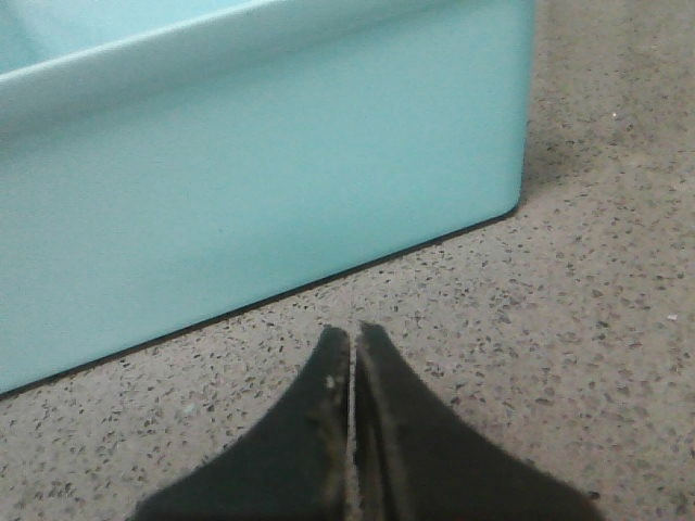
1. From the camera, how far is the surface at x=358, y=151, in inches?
6.8 in
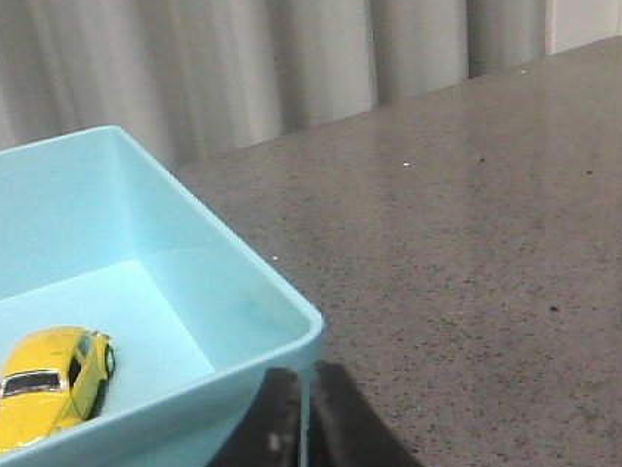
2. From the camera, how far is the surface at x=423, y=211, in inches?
21.7 in
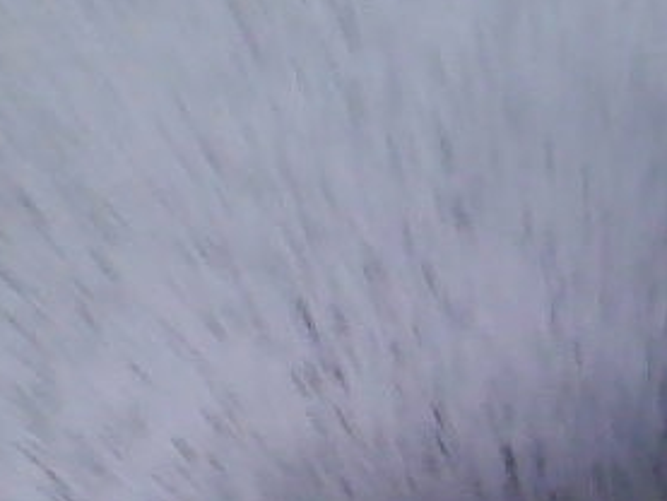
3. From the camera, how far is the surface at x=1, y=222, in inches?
10.3 in
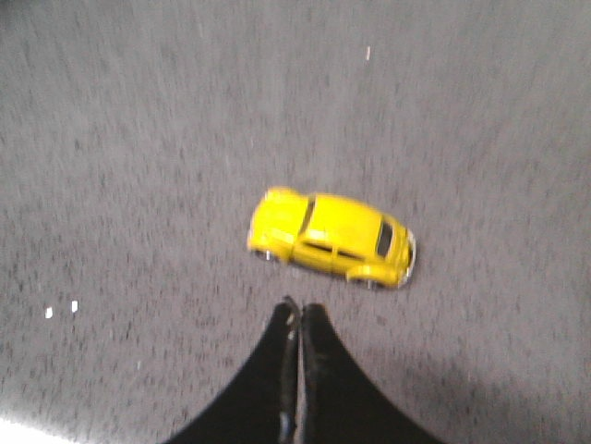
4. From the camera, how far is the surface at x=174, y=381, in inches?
10.5 in
